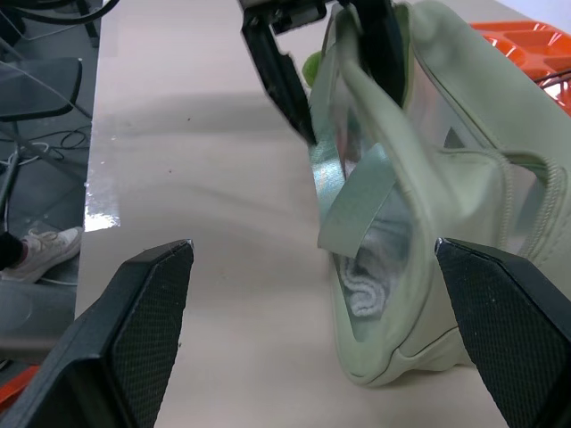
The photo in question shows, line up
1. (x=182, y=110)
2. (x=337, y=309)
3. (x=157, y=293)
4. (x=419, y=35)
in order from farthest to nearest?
(x=182, y=110) > (x=337, y=309) > (x=419, y=35) > (x=157, y=293)

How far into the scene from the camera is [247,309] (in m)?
0.246

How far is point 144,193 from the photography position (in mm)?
321

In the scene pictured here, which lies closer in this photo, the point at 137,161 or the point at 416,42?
the point at 416,42

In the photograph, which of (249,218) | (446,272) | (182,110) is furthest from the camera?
(182,110)

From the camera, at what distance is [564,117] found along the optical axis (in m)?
0.139

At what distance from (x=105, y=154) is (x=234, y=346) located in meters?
0.244

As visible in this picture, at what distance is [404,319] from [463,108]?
10.5 cm

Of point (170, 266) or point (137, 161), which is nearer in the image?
point (170, 266)

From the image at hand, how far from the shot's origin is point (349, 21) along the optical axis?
0.660 ft

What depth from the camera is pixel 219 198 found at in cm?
31.7

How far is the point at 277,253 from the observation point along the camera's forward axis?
0.279 metres

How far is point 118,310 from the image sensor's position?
6.3 centimetres

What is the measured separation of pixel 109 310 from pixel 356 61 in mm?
174

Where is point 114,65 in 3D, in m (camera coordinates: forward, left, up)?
(0.479, 0.228, 0.206)

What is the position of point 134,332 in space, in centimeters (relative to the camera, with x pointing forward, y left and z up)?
(6.3, 2.7, -2.1)

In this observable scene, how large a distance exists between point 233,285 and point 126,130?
0.234 meters

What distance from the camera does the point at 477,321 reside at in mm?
81

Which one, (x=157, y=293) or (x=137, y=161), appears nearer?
(x=157, y=293)

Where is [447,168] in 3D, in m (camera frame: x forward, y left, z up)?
(0.137, -0.065, 0.018)

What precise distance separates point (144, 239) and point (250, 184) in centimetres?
10.6

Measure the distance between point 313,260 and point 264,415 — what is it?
114 millimetres

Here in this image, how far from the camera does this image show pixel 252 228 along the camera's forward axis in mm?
294
